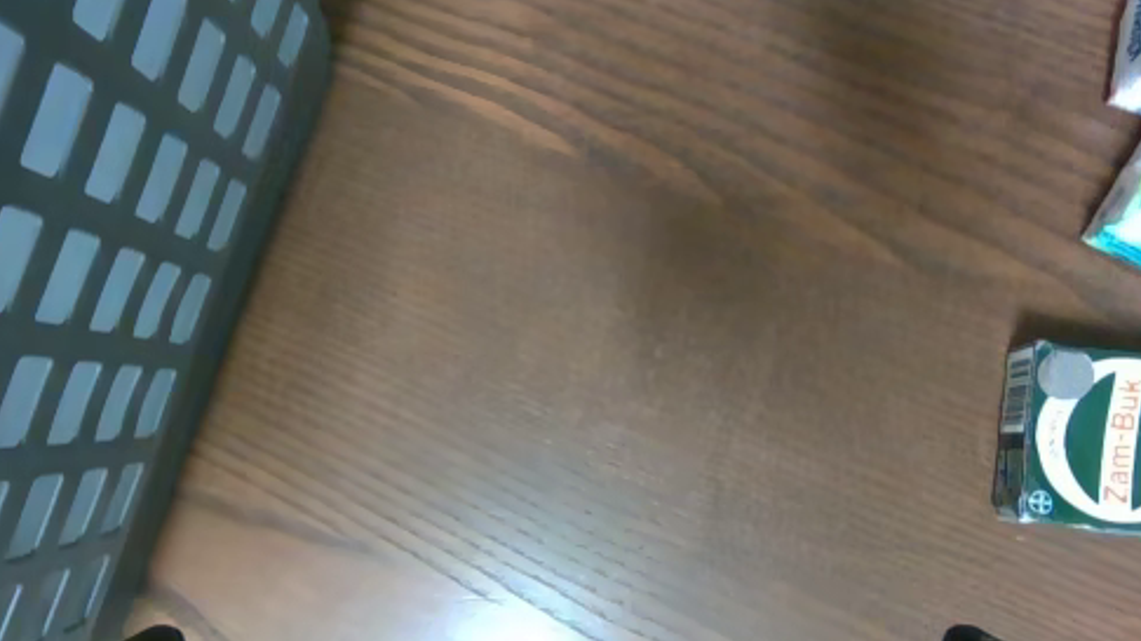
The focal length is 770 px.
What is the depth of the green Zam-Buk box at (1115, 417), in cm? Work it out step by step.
True size ~ 6.0 cm
Edge pixels: (1102, 530), (1123, 353)
Apparent size = sqrt((1123 - 1102)**2 + (530 - 353)**2) = 178 px
Distance from the camera = focal length * true size / apparent size = 770 * 6.0 / 178 = 26.0 cm
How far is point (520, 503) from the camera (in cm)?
30.6
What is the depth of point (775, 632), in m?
0.29
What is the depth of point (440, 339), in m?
0.31
